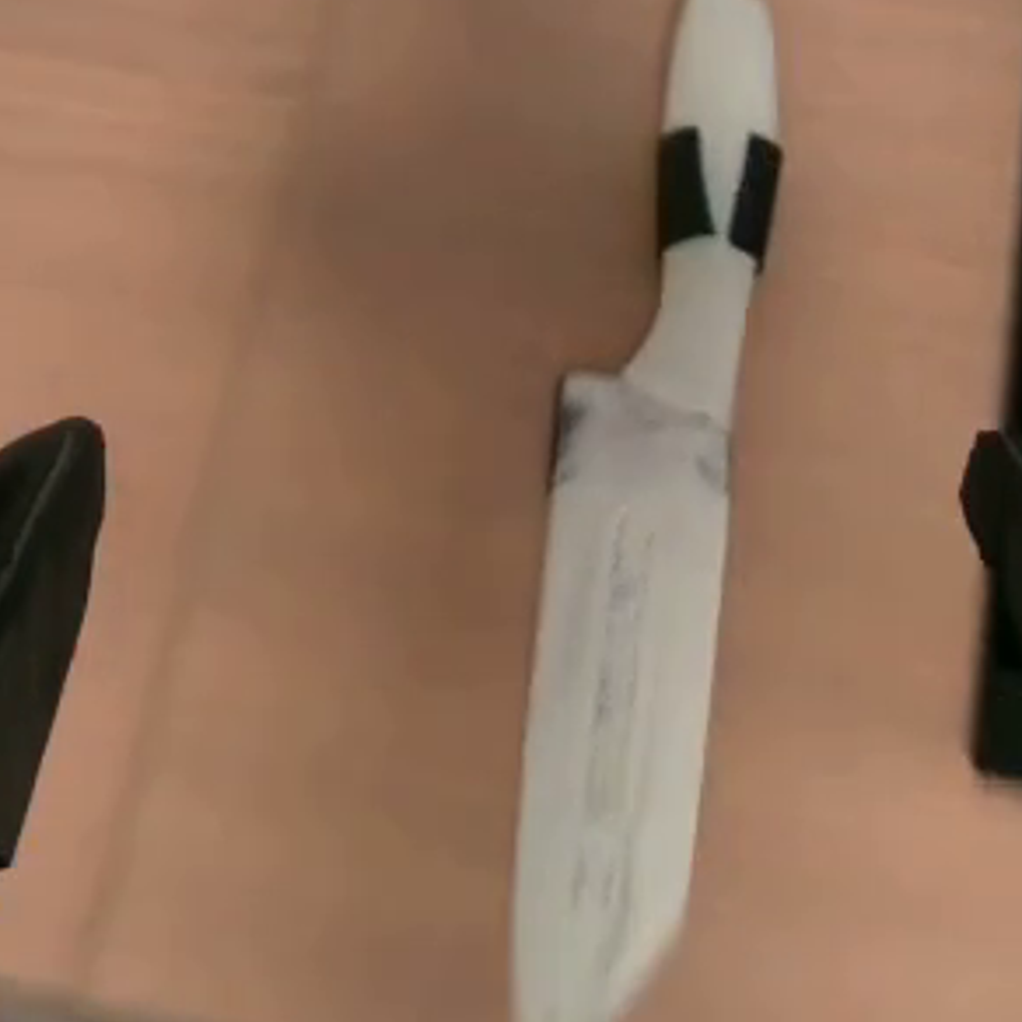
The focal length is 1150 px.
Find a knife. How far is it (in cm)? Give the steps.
Position in the image: (642, 467)
Opposite edges: (552, 514), (726, 536)
Size in the image = √((726 − 552)² + (536 − 514)²) = 175 px
True size ≈ 4.1 cm
Depth = focal length × true size ÷ size in the image = 1150 × 4.1 ÷ 175 = 26.9 cm
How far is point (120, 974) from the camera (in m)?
0.26
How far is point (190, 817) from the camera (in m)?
0.27
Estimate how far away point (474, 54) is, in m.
0.33
